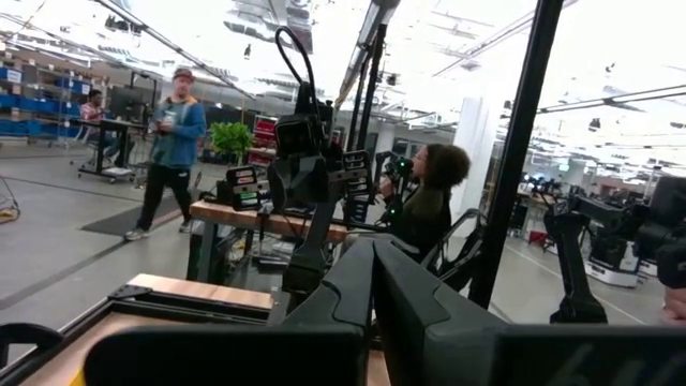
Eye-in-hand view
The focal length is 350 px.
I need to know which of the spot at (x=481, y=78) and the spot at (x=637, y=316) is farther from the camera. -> The spot at (x=481, y=78)
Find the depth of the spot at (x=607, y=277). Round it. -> About 4.9 m
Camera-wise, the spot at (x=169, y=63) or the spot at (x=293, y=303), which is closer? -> The spot at (x=293, y=303)
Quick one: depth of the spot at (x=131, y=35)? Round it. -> About 5.1 m
